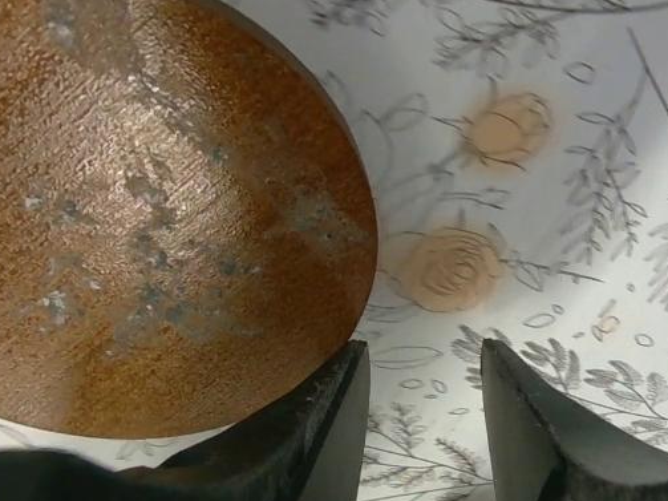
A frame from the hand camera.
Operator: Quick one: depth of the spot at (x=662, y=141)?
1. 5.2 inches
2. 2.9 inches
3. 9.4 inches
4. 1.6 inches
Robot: 1
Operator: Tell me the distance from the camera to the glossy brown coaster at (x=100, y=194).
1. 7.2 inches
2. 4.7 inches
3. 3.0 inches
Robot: 2
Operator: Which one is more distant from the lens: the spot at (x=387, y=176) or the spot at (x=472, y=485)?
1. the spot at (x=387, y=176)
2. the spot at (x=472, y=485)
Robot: 2
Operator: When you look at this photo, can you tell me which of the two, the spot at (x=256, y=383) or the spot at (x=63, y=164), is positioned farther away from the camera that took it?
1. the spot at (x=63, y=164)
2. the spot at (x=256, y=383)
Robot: 2
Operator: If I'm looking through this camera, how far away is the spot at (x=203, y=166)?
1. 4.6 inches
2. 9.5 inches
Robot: 1
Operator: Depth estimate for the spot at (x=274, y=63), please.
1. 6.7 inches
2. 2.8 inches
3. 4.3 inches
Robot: 3
